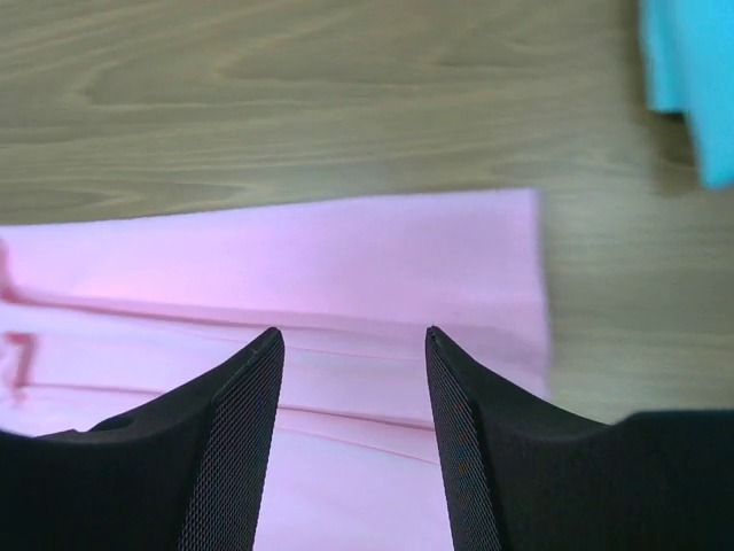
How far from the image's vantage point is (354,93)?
0.253m

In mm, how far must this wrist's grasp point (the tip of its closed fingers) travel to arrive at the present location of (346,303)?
116

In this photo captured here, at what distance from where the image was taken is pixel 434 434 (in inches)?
10.14

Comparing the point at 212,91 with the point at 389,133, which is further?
the point at 212,91

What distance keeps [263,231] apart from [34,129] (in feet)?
0.649

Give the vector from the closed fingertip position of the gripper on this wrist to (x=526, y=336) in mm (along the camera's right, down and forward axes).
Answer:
(89, 12, 90)

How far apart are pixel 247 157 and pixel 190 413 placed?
0.222 meters

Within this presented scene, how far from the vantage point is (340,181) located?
26.0cm

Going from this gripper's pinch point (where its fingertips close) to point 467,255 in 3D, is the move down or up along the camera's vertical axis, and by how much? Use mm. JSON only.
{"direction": "up", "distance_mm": 32}

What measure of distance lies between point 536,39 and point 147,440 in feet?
0.803

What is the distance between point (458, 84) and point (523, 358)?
150mm

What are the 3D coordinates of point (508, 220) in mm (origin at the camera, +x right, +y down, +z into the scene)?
(73, -30, 236)

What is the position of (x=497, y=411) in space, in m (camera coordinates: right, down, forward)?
(0.022, 0.024, 0.079)

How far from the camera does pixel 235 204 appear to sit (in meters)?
0.280

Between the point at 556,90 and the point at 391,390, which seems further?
the point at 391,390

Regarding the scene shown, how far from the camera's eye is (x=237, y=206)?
0.916ft

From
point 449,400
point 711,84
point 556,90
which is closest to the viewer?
point 449,400

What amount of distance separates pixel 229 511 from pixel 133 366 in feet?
0.841

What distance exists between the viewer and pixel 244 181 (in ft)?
0.908

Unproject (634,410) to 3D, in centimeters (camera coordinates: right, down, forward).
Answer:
(13.9, 6.9, 23.4)

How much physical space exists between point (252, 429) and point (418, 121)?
0.622 ft

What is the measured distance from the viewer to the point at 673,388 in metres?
0.222

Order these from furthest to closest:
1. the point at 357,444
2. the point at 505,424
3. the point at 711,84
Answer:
the point at 357,444 → the point at 711,84 → the point at 505,424

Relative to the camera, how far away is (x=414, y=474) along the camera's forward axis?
0.864 ft

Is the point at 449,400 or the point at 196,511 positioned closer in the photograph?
the point at 196,511

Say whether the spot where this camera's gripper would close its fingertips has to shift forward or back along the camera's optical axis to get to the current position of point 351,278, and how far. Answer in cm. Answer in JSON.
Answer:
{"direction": "forward", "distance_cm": 11.3}

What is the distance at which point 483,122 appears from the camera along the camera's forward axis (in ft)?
0.772
